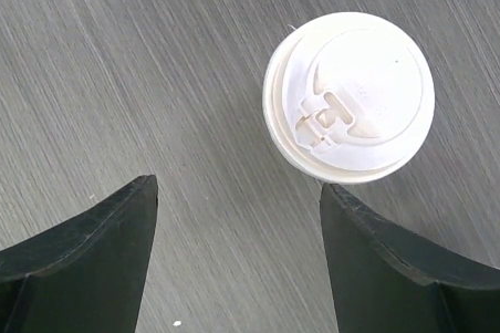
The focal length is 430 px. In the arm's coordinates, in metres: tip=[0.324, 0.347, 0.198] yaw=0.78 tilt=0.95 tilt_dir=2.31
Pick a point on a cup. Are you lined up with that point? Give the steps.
Cup: at (350, 93)
Spot straight below the gripper: (226, 182)
Offset right in the picture ≈ 0.059 m
Offset up in the picture ≈ 0.047 m
Picture right, in the arm's axes = (cos(yaw), sin(yaw)) = (cos(0.78), sin(0.78)) = (0.711, 0.703)
Picture up, in the arm's axes = (-sin(yaw), cos(yaw)) = (-0.703, 0.711)
Move = offset right × picture right + offset up × picture up = 0.059 × (0.711, 0.703) + 0.047 × (-0.703, 0.711) = (0.009, 0.075) m
Goal = tip + move = (0.324, 0.347) + (0.009, 0.075) = (0.333, 0.422) m
Distance to move = √(0.009² + 0.075²) = 0.076 m
Lined up (within 0.02 m)? 0.076 ≥ 0.02, so no
